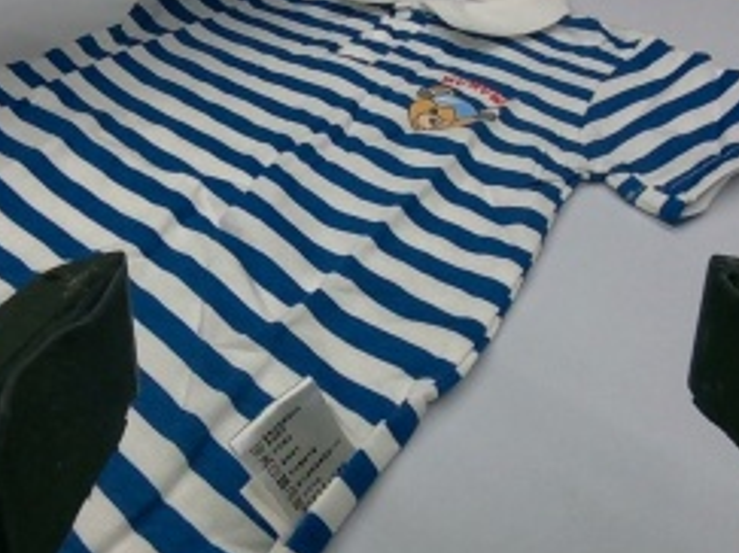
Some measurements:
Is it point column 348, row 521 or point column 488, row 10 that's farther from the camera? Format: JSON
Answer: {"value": "point column 488, row 10"}
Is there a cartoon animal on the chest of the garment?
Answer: Yes, there is.
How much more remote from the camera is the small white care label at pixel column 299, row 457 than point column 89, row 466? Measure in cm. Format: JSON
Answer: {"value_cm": 7.7}
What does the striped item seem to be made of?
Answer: Knitted fabric, probably cotton
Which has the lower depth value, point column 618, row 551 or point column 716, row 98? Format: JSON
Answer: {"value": "point column 618, row 551"}
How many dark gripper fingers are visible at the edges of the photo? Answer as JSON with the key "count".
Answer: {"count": 2}
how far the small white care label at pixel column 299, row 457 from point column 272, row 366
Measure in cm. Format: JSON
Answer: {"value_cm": 4.1}
